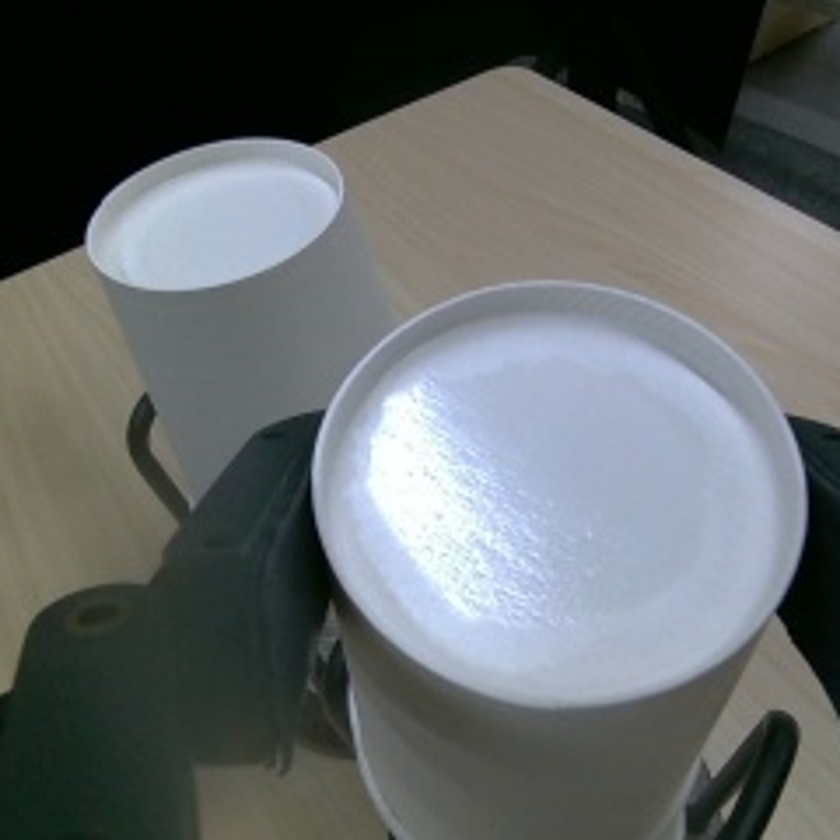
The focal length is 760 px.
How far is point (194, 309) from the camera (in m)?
0.144
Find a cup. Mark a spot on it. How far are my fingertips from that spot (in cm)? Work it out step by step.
Where the fingertips would meet: pixel (538, 463), depth ≈ 11.2 cm
Cup: pixel (229, 253), depth ≈ 15.1 cm
Forward = object depth - fingertip depth = 15.1 - 11.2 = 3.9 cm
Right of the fingertips ≈ -5.8 cm
Down from the fingertips ≈ -3.9 cm
Distance = √(forward² + right² + down²) = √(3.9² + (-5.8)² + (-3.9)²) = 8.0 cm
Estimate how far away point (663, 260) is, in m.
0.436
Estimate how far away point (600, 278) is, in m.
0.430
